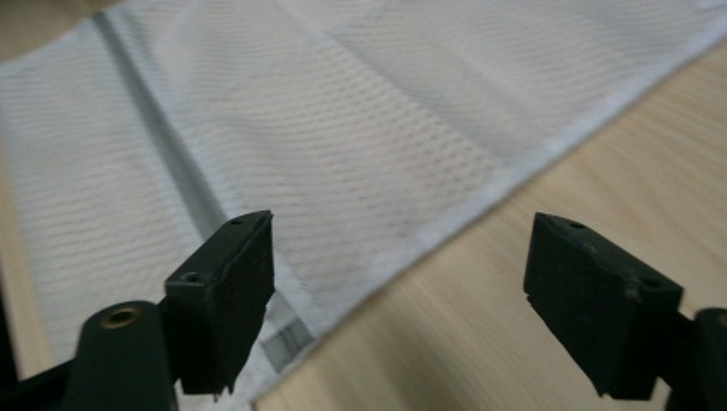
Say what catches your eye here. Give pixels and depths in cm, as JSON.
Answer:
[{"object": "bag", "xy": [343, 112], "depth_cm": 20.3}]

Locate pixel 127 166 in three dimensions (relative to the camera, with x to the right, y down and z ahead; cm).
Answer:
(-12.5, -2.0, 19.8)

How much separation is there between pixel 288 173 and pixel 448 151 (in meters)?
0.079

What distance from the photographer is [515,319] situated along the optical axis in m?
0.142

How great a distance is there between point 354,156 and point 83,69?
20.1 centimetres

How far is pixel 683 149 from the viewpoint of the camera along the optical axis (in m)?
0.171

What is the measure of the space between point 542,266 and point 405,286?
2.76 inches

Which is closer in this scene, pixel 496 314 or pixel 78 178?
pixel 496 314

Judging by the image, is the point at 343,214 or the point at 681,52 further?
the point at 681,52

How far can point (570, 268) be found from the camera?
8.0cm

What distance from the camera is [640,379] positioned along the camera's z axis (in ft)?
0.220

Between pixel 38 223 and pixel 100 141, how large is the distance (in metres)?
0.053

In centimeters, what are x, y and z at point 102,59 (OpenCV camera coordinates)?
(-17.6, -9.9, 24.9)

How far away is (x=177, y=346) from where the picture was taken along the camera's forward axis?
6.6 cm

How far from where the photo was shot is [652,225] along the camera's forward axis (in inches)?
6.10

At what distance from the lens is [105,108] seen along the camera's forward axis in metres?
0.223

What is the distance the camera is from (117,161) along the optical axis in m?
0.200
